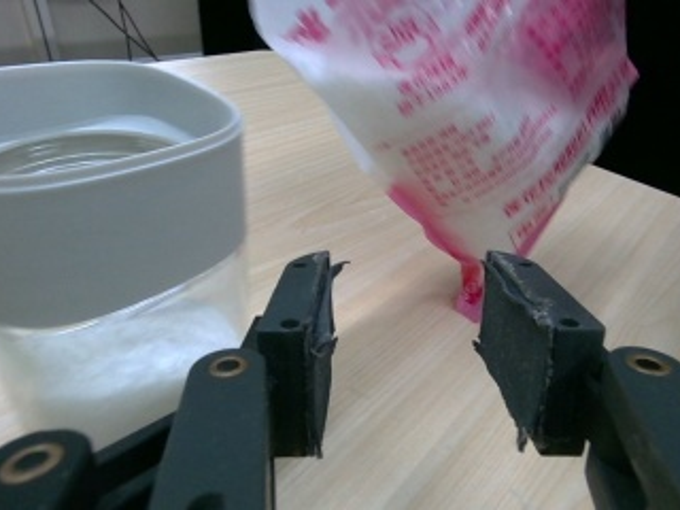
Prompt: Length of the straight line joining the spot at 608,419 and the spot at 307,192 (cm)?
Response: around 25.4 cm

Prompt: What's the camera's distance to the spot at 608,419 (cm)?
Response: around 6.4 cm

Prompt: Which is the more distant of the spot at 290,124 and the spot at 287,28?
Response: the spot at 290,124

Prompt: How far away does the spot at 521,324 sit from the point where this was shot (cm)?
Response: around 8.0 cm

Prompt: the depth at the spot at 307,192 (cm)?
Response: around 30.2 cm

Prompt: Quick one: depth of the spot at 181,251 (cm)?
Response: around 11.6 cm

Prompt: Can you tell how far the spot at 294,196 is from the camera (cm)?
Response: around 29.7 cm

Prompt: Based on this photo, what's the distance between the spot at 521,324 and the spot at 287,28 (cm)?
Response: around 11.5 cm

